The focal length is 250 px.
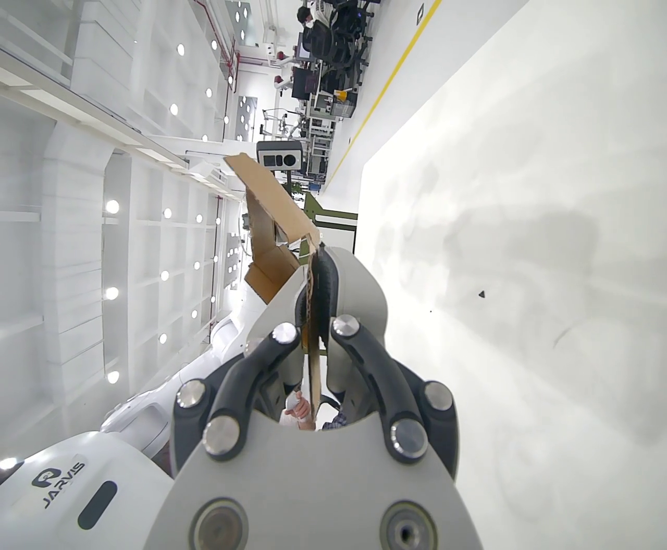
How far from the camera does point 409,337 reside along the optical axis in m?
0.411

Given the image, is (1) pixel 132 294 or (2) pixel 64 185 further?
(1) pixel 132 294

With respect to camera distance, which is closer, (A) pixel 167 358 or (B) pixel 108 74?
(B) pixel 108 74

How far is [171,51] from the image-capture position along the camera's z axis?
4.591 meters

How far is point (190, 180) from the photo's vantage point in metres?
5.817

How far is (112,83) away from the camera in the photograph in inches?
135.32

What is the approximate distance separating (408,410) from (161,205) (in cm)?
630.6

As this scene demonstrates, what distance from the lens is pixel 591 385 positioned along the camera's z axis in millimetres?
144

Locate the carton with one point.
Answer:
(271, 219)

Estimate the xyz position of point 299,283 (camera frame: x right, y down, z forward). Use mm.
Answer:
(-13, 8, 112)

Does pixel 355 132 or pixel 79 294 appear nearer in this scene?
pixel 355 132

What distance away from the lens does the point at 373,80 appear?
2556 millimetres

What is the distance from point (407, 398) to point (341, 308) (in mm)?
39

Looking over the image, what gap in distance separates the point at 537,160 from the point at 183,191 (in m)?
6.859

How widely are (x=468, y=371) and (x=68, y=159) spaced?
5.213 meters

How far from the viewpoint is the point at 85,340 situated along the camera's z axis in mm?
3657

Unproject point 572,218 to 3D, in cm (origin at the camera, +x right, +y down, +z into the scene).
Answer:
(17.7, -3.4, 16.7)

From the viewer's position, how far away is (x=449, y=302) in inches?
12.24
